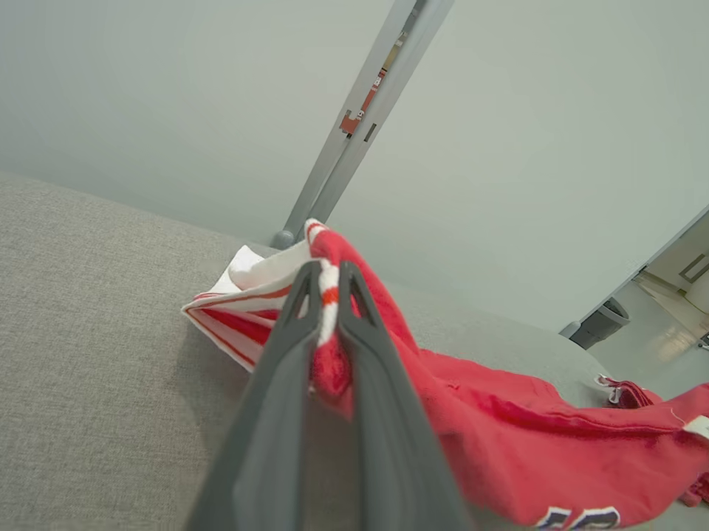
Prompt: Tell me the distance between the camera and the surface at x=83, y=336. Reply in plain English.
Response: Around 21.9 centimeters.

Prompt: Work out how far the surface at x=241, y=198 is from the camera's viewpoint. Reply in plain English.
Response: Around 65.2 centimeters.

Prompt: Of the surface at x=33, y=330 and the surface at x=259, y=220, which has the smaller depth? Reply in plain English.
Response: The surface at x=33, y=330 is closer to the camera.

Prompt: The surface at x=52, y=363 nearer to the lens than the surface at x=394, y=220? Reply YES or NO.
Response: YES

Prompt: The surface at x=410, y=25 — depth? Reply in plain English.
Response: It's roughly 56.5 centimeters from the lens.

Prompt: Measure the straight-line distance from the surface at x=52, y=363 to the surface at x=410, y=25. Reply in plain English.
Response: That's roughly 63.7 centimeters.

